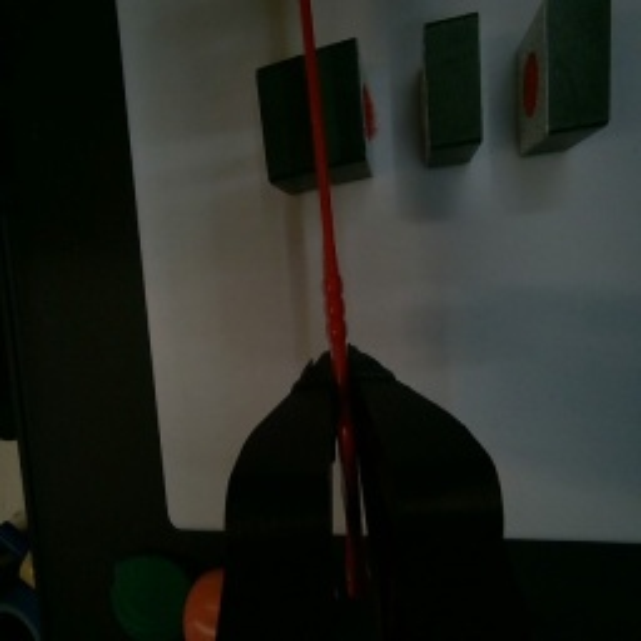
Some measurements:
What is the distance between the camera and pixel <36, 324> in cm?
That's 25.7 centimeters.
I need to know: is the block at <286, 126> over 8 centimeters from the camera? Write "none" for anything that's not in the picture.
Yes
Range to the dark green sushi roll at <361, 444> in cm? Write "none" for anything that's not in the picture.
none
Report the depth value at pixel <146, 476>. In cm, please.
Pixel <146, 476> sits about 24.5 centimeters away.
